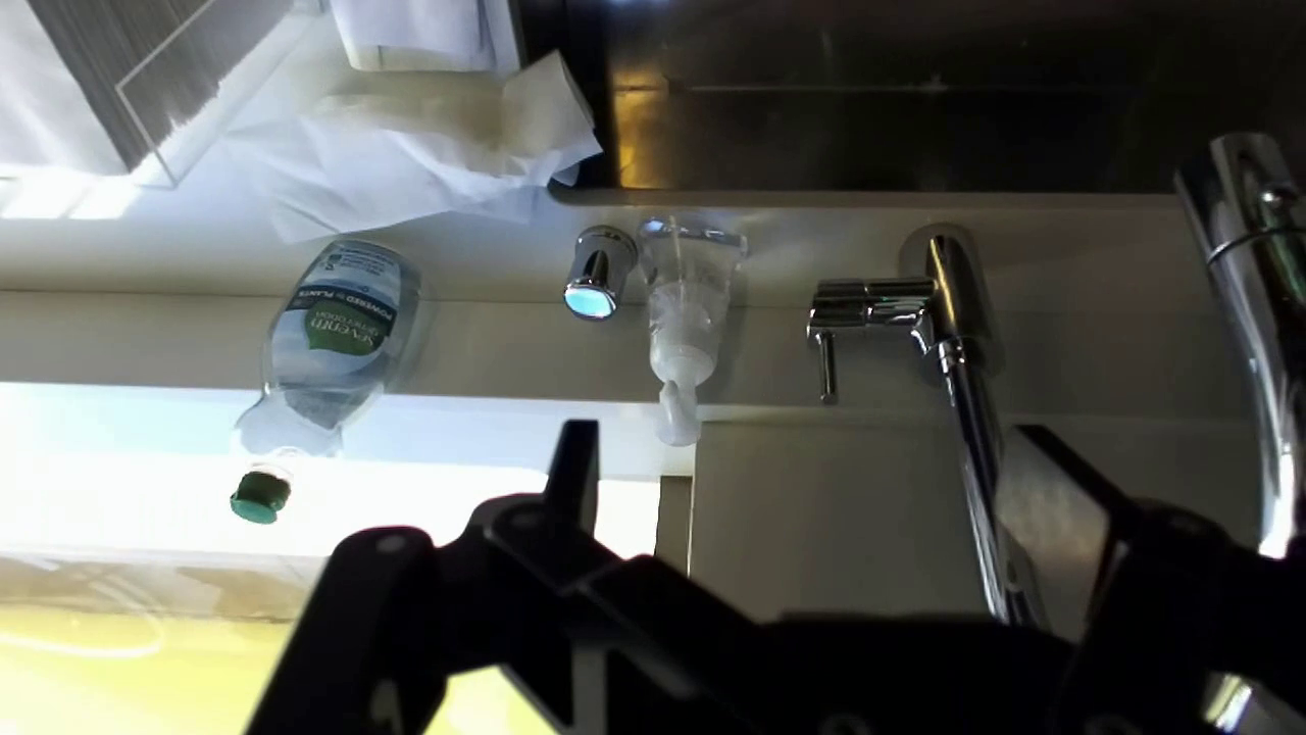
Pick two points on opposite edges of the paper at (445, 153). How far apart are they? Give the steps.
Real size ≈ 22.5 cm
Opposite edges: (259, 191), (592, 125)
Size in the image = √((592 - 259)² + (191 - 125)²) = 339 px
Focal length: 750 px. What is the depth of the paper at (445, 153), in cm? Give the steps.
Depth = focal length × real size / size in the image = 750 × 22.5 / 339 = 49.8 cm
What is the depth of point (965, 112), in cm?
62.9
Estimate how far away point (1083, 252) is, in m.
0.542
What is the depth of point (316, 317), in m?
0.526
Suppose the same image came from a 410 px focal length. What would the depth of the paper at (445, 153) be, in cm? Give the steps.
Depth = focal length × real size / size in the image = 410 × 22.5 / 339 = 27.2 cm
